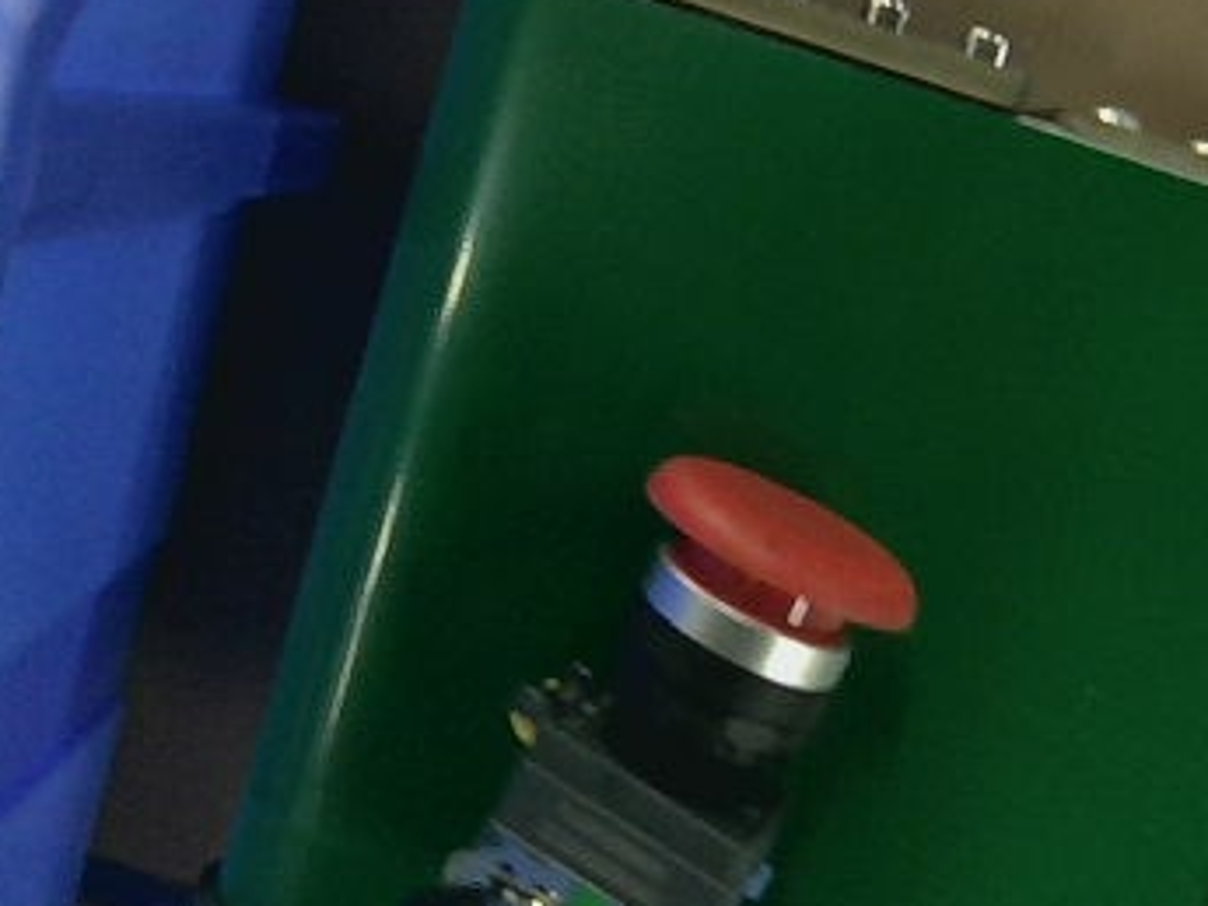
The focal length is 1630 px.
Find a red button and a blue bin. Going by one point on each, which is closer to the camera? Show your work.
Red button: at (779, 554), depth: about 23.0 cm
Blue bin: at (78, 134), depth: about 19.4 cm
Compare the depths: 19.4 < 23.0
Closer to the camera: blue bin
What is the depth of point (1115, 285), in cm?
23.9
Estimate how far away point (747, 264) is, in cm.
24.1
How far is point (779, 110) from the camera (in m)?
0.236
